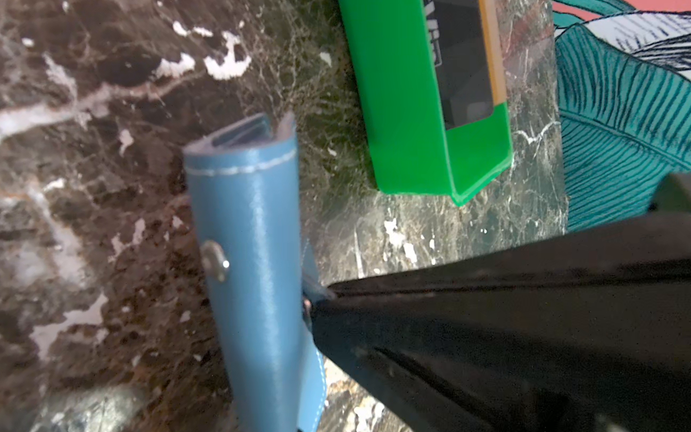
- Between pixel column 667, row 270 and pixel column 77, row 27, how far is it?
A: 2.8 inches
B: 2.0 inches
C: 5.5 inches
D: 3.9 inches
- C: 5.5 inches
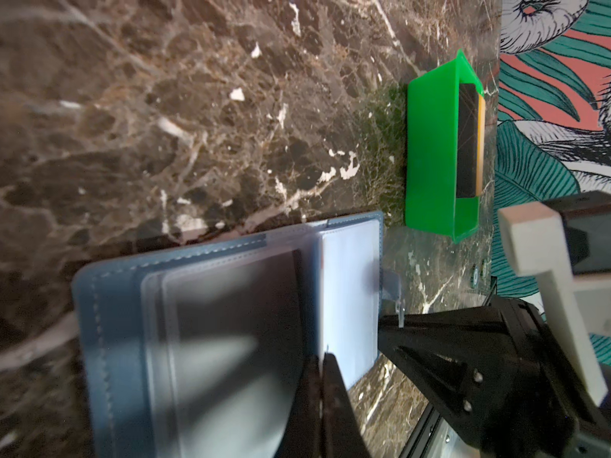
- Between pixel column 502, row 203 and pixel column 21, row 134, how far is it?
A: 54.9 inches
B: 30.3 inches
- B: 30.3 inches
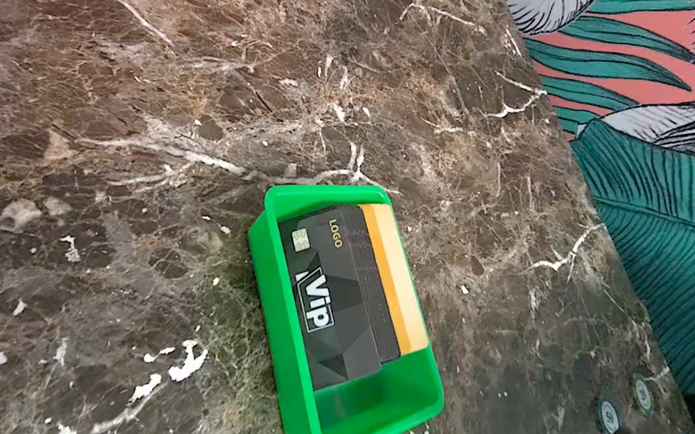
- Between pixel column 363, row 136 and pixel column 460, row 54, how far is it?
A: 21.5 inches
B: 5.3 inches
C: 13.5 inches
D: 8.4 inches
- D: 8.4 inches
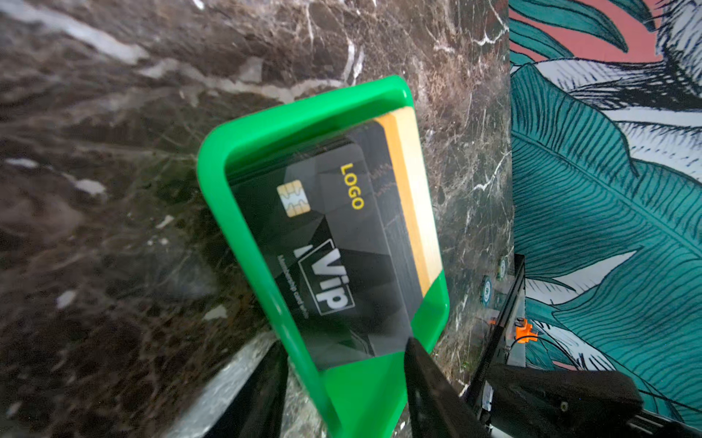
- Between pixel column 222, row 100 and pixel column 519, row 143, how far is it?
A: 13.7 inches
B: 22.1 inches
- B: 22.1 inches
